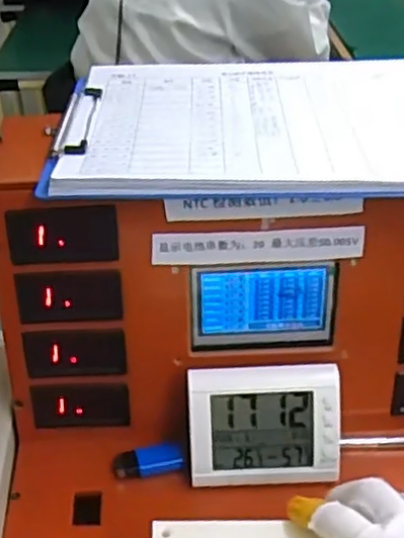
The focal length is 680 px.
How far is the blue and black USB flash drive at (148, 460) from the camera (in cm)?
54.0
